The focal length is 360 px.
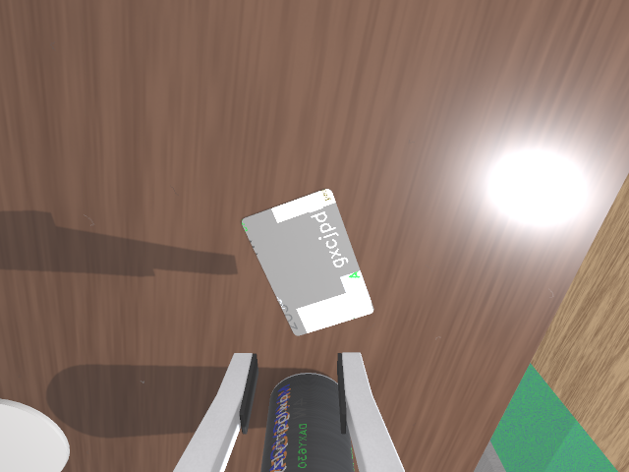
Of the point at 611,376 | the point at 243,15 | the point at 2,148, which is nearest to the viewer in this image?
the point at 243,15

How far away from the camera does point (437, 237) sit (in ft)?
0.676

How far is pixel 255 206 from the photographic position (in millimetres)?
197

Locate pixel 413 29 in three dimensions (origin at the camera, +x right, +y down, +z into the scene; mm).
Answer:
(46, -96, 166)

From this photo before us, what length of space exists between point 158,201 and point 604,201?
0.248 m

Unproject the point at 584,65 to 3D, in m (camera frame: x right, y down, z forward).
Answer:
(0.131, -0.083, 0.172)

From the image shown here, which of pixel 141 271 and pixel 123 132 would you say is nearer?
pixel 123 132

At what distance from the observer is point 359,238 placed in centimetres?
20.6

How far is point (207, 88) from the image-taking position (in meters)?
0.174

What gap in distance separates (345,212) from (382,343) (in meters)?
0.095

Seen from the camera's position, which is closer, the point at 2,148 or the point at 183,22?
the point at 183,22

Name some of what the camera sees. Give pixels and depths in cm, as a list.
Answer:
- coaster [29,441]: 25.9 cm
- card [310,262]: 21.0 cm

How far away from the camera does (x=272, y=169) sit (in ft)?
0.623

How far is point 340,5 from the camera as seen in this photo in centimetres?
16.2

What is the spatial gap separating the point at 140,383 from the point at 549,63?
1.009ft

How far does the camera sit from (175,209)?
0.198 m

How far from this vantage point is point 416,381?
247mm

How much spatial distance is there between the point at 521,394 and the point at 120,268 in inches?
67.82
